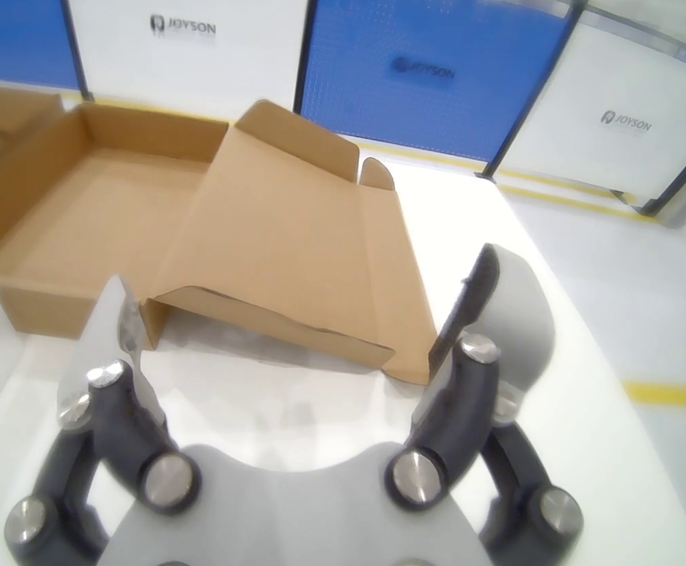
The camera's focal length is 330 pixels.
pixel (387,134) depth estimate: 8 ft
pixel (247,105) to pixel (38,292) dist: 8 ft
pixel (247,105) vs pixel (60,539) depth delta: 7 ft
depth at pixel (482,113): 8 ft
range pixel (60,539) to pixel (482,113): 9 ft
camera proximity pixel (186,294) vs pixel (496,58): pixel (186,294)
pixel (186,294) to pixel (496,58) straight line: 8 ft
